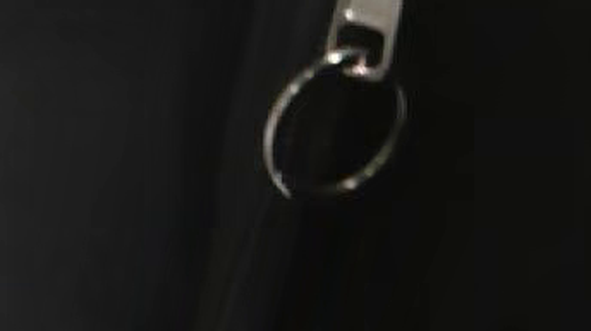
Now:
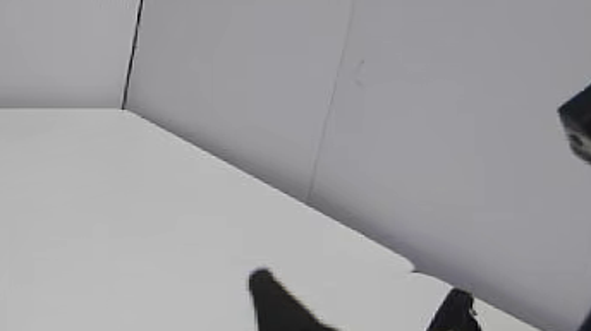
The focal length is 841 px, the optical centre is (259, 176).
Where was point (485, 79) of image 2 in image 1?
out of view
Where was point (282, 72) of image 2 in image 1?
out of view
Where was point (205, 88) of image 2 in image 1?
out of view
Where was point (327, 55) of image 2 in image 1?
out of view
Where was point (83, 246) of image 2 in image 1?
out of view
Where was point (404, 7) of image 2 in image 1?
out of view
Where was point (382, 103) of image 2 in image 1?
out of view
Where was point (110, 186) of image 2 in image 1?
out of view
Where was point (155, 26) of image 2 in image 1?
out of view
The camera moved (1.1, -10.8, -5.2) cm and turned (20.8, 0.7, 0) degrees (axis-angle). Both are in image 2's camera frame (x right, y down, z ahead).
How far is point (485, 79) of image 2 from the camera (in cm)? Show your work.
In image 1: out of view, so can't triangulate
Depth by eye ≈ 73.1 cm
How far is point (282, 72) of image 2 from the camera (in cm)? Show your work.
In image 1: out of view, so can't triangulate
Depth by eye ≈ 87.7 cm
